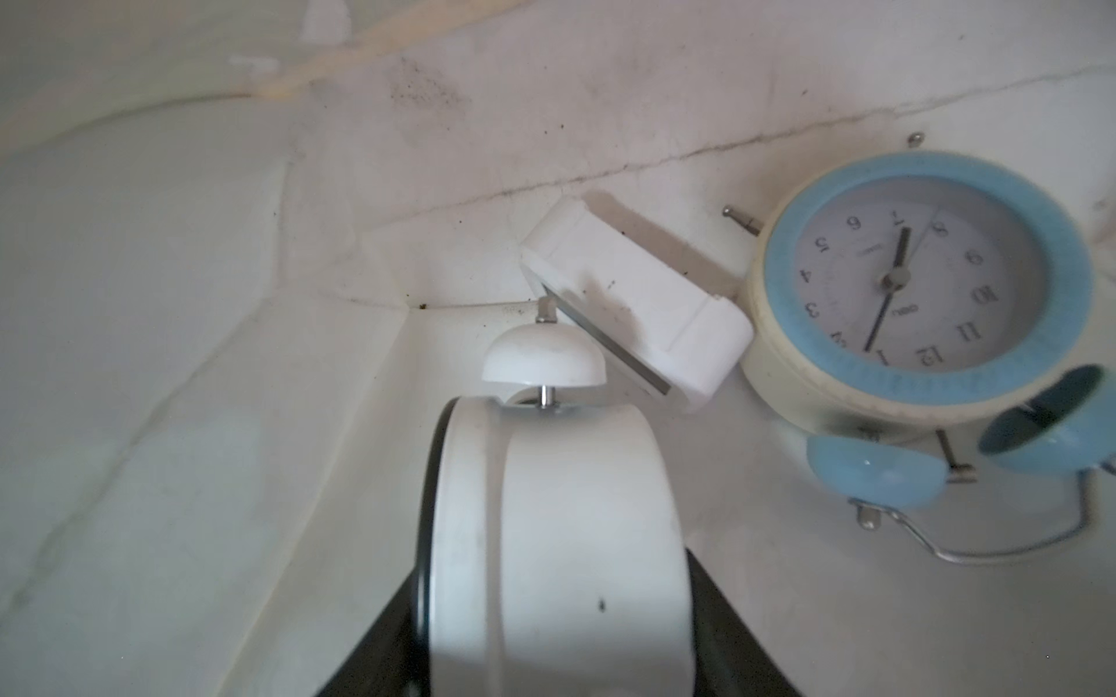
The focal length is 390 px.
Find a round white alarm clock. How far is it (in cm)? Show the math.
Location: (916, 296)
Edges: (915, 435), (918, 152)
Size in pixels = sqrt((918 - 915)^2 + (435 - 152)^2) = 283 px
Actual size ≈ 8.2 cm
Distance from the camera = focal length * actual size / size in pixels = 390 * 8.2 / 283 = 11.3 cm
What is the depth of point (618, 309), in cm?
13.2
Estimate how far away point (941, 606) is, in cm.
11.6
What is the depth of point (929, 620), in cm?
11.6
